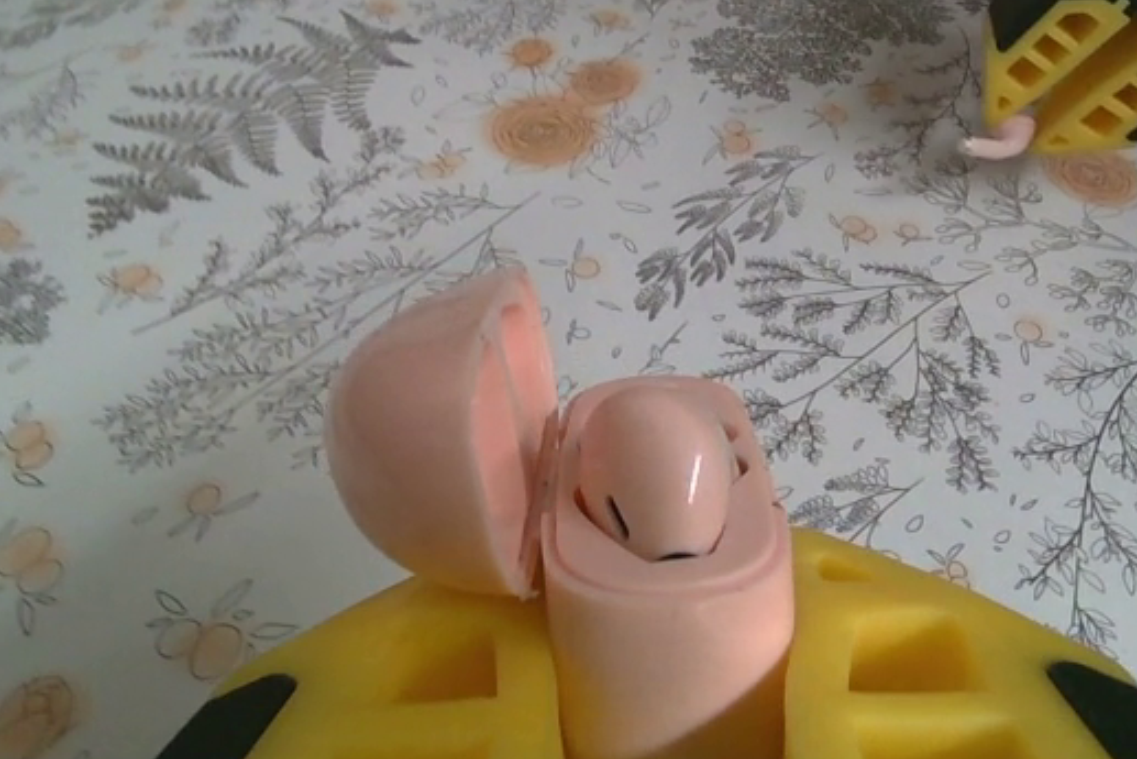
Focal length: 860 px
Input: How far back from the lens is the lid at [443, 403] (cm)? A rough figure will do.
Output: 6 cm
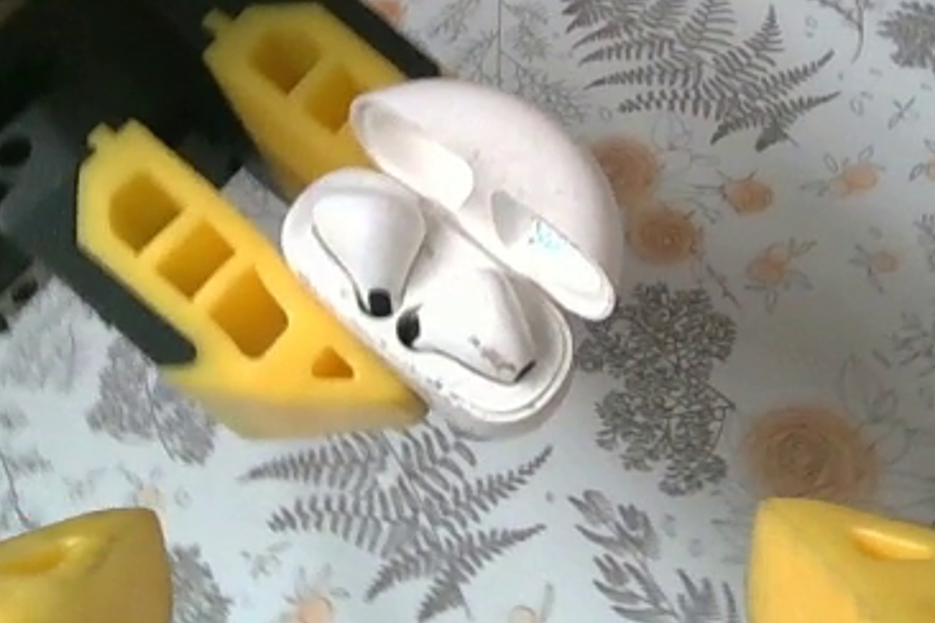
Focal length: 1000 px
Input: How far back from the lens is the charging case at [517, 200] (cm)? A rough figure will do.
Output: 13 cm
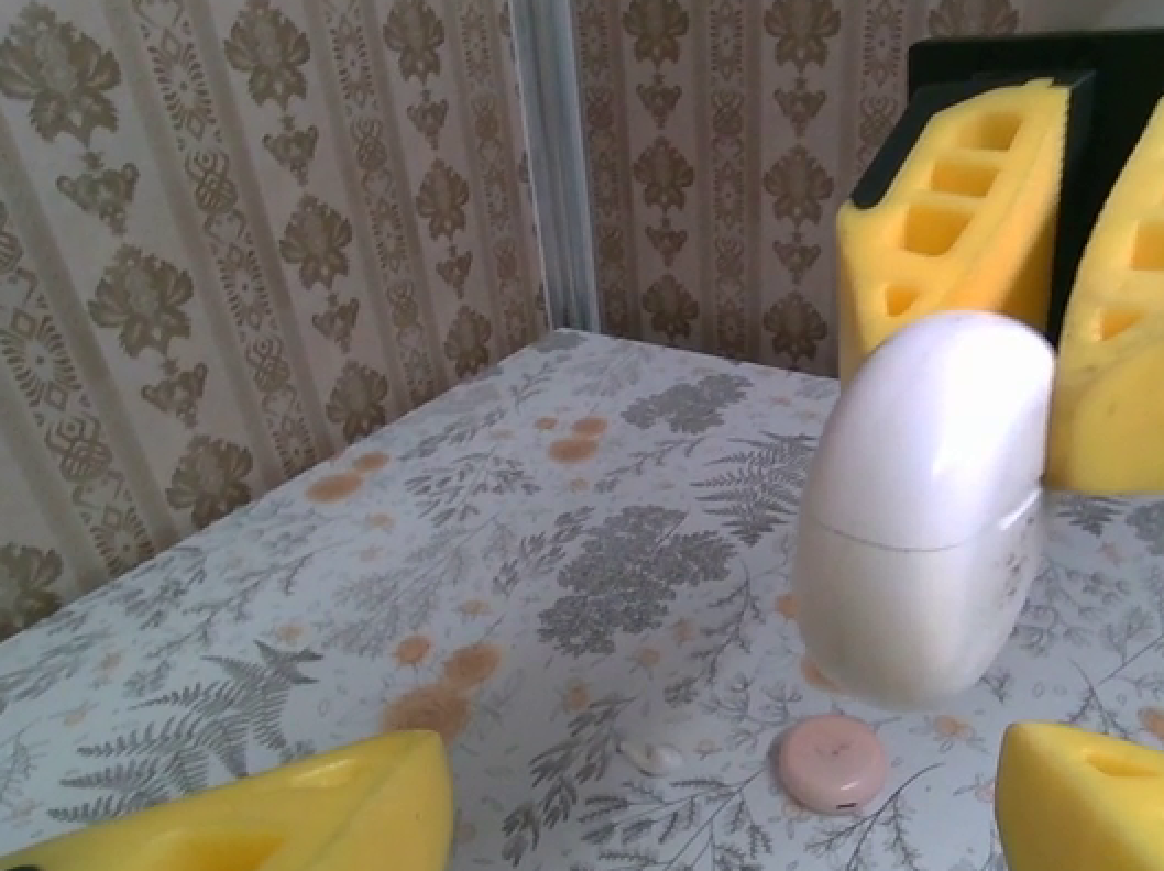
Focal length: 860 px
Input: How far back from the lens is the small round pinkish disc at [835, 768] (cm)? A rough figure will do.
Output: 39 cm
